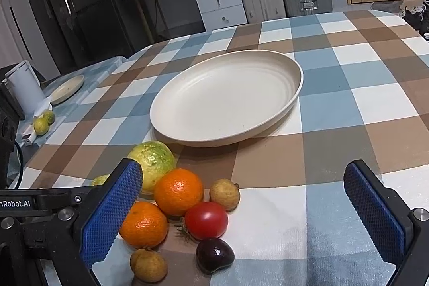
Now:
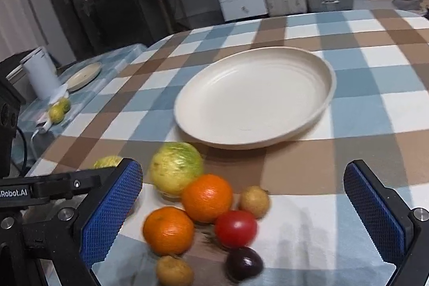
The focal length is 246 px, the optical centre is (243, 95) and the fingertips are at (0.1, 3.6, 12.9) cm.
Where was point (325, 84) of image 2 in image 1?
[295, 82]
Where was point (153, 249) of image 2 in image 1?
[128, 243]
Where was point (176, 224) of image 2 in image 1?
[149, 217]
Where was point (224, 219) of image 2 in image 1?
[194, 211]
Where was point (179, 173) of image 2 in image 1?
[152, 169]
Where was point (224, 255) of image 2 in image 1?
[195, 247]
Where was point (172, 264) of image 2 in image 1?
[145, 256]
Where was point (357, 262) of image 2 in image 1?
[330, 251]
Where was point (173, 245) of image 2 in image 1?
[146, 238]
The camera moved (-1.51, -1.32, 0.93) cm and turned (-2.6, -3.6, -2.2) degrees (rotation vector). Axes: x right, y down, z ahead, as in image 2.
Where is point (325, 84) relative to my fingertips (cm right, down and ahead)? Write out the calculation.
Same point in image 1: (295, 82)
Lens distortion: too large to triangulate
Depth by eye ≈ 28.6 cm
Right of the camera ≈ 9.9 cm
Down from the camera ≈ -1.3 cm
From the fingertips = (right, down, depth) − fingertips = (9.9, -1.3, 28.6) − (0.1, 3.6, 12.9) = (9.8, -4.9, 15.7) cm
Is that point where the fingertips would close? no
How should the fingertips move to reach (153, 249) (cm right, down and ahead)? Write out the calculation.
Same point in image 1: (128, 243)
Lens distortion: significant, but it mostly cancels in the depth
With the camera's turn undone = (128, 243) rotated by (2.6, 3.6, 2.2) degrees = (144, 221)
Shift in y = 221 − 249 = -28 px
Pixels from centre = 221 − 95 = 126 px
Depth = (focal length × move down − pixels from centre × move ahead) ÷ shift = (246 × (-1.32) − 126 × 0.93) ÷ (-28) = (-324.72 − 117.18) ÷ (-28) = -441.9 ÷ (-28) = 15.8 cm
Right of the camera ≈ -7.2 cm
Down from the camera ≈ 12.4 cm
From the fingertips = (right, down, depth) − fingertips = (-7.2, 12.4, 15.8) − (0.1, 3.6, 12.9) = (-7.3, 8.8, 2.9) cm
Is that point where the fingertips would close? no
